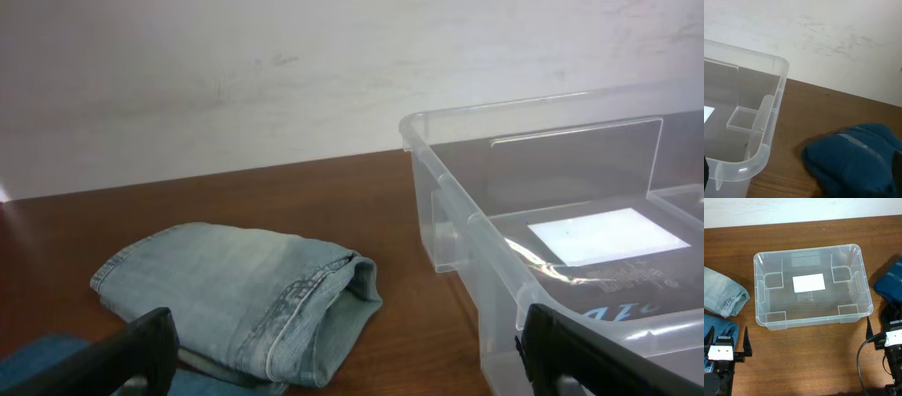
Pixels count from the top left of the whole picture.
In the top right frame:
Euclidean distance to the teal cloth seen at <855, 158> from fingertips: 19.8 centimetres.
